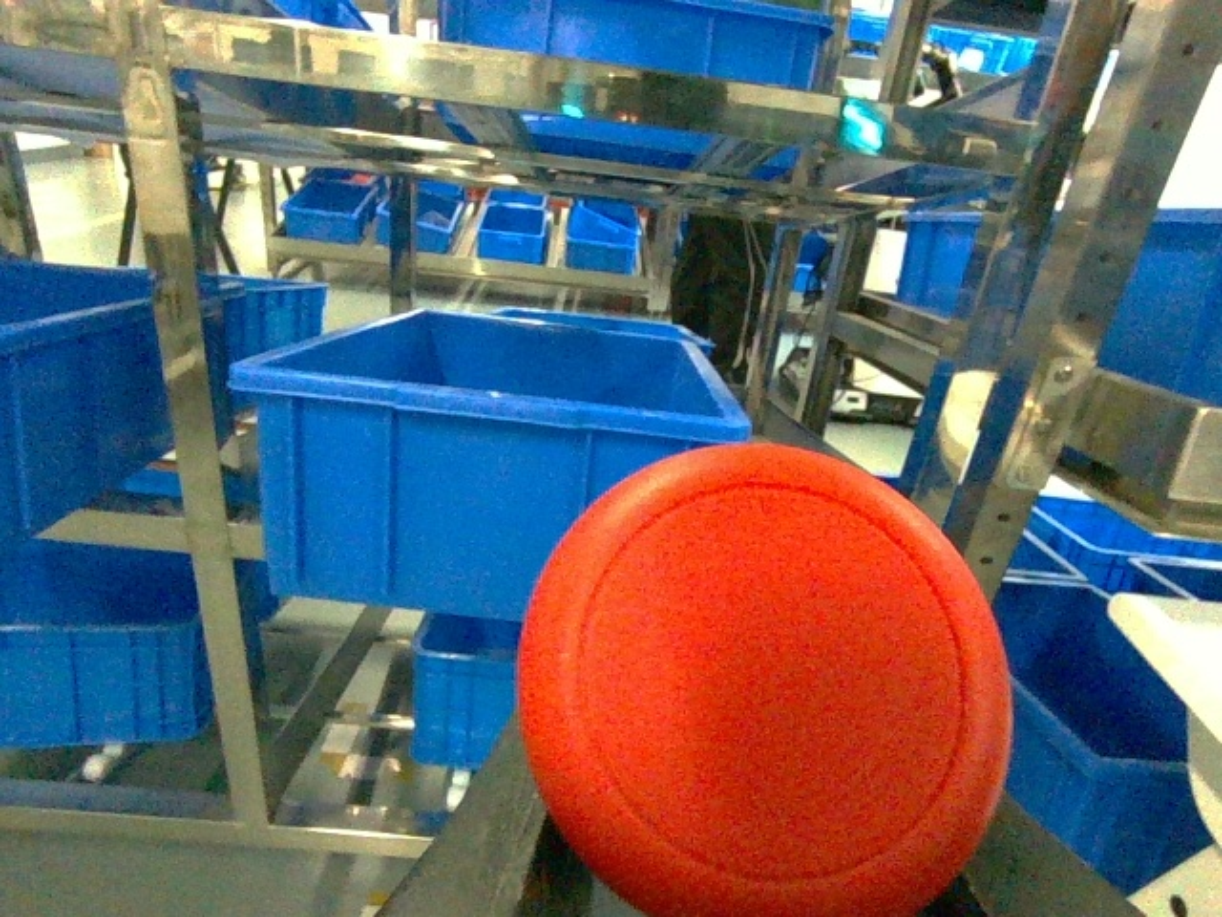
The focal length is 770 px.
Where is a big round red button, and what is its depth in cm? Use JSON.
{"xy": [764, 688], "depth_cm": 6.3}
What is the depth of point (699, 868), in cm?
6.1
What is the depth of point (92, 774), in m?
0.936
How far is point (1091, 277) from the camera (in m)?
0.649
